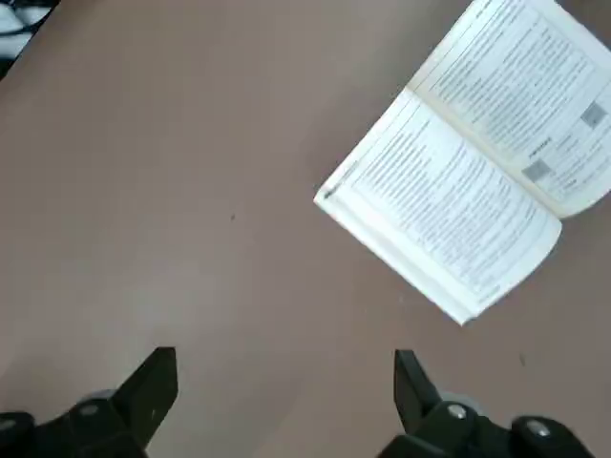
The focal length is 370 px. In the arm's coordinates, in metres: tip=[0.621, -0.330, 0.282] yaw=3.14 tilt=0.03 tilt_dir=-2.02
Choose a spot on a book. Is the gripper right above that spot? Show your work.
Book: at (467, 182)
Going straight down, the gripper lands at: (301, 252)
Offset right in the image ≈ 0.181 m
Offset up in the image ≈ 0.081 m
Image right, in the arm's axes = (cos(yaw), sin(yaw)) = (cos(3.14), sin(3.14)) = (-1.000, 0.002)
Image up, in the arm's axes = (-sin(yaw), cos(yaw)) = (-0.002, -1.000)
Move = offset right · image right + offset up · image up = 0.181 · (-1.000, 0.002) + 0.081 · (-0.002, -1.000) = (-0.181, -0.081) m
New position = tip + move = (0.621, -0.330) + (-0.181, -0.081) = (0.440, -0.411) m
Length of the move = √((-0.181)² + (-0.081)²) = 0.198 m
Lined up (within 0.02 m)? 0.198 ≥ 0.02, so no
